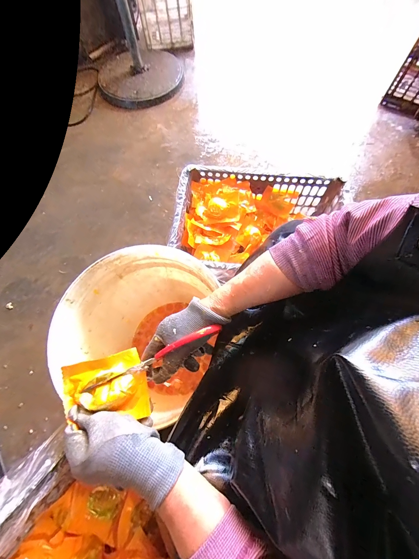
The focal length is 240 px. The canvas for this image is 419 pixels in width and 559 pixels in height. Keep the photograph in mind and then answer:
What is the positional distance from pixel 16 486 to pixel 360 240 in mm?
534

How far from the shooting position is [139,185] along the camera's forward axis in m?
1.010

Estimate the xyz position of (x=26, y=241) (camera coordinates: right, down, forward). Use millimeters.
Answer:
(-696, -143, 910)

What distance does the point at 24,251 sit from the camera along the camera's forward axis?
0.908 metres

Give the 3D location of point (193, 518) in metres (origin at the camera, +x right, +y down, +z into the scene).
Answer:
(-0.015, 0.220, 0.220)

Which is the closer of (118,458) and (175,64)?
(118,458)

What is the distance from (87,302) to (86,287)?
0.040 m

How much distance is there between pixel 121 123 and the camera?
1181mm

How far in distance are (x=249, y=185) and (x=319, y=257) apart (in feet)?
1.632

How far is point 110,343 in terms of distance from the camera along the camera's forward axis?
593 mm

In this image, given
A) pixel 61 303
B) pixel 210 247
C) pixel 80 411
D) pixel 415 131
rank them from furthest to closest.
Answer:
pixel 415 131 → pixel 210 247 → pixel 61 303 → pixel 80 411

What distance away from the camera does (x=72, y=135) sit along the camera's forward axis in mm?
1143

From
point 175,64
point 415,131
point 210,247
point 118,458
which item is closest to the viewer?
point 118,458

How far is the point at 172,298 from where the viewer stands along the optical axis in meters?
0.743

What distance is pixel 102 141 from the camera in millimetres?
1128

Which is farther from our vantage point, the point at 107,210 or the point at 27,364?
the point at 107,210

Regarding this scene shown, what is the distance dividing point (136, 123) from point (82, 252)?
2.365ft

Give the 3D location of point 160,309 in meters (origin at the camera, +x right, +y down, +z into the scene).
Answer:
(-0.155, 0.095, 0.757)

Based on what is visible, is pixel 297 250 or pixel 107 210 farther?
pixel 107 210

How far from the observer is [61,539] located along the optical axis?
38.2cm

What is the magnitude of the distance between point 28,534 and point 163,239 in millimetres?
755

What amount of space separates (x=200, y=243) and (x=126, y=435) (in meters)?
0.500

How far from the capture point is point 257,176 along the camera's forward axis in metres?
0.681
